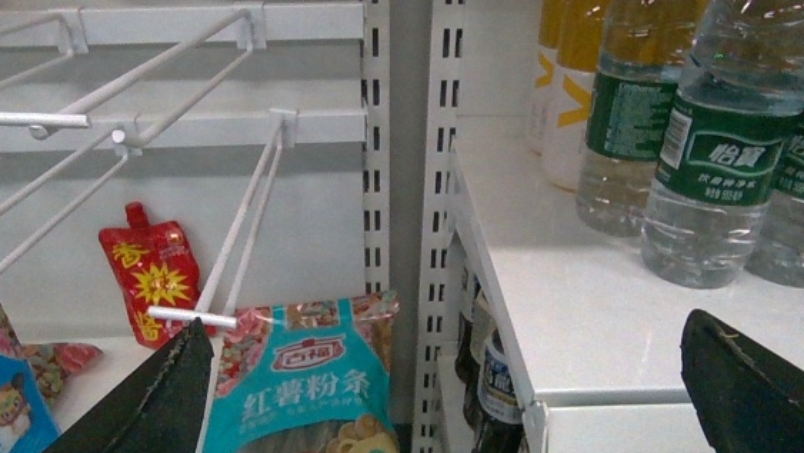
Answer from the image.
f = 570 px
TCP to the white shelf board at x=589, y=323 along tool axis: 18.0 cm
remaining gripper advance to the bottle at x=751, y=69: 21.9 cm
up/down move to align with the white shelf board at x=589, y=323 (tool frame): Down: 15.0 cm
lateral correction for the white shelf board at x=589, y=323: Right
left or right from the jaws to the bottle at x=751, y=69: Right
